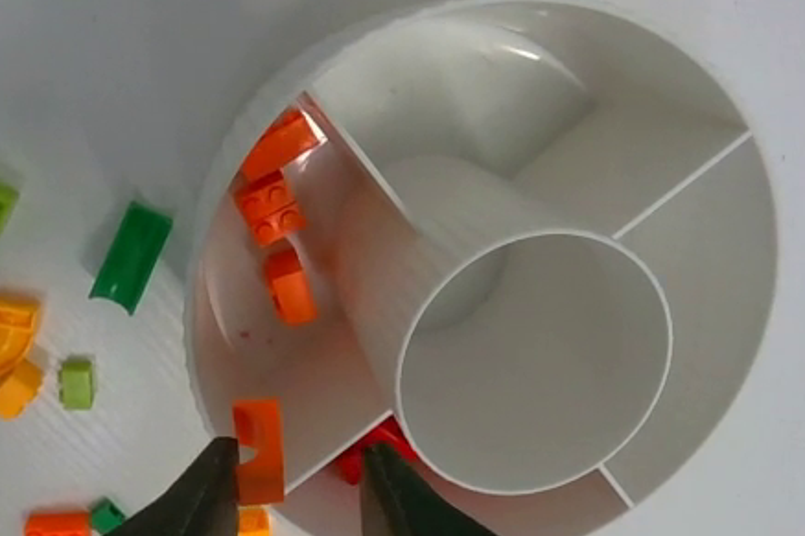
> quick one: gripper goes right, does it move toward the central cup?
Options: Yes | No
Yes
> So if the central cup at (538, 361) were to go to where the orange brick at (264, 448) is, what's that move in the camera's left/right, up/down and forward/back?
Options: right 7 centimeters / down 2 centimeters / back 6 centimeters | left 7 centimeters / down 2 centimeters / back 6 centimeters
left 7 centimeters / down 2 centimeters / back 6 centimeters
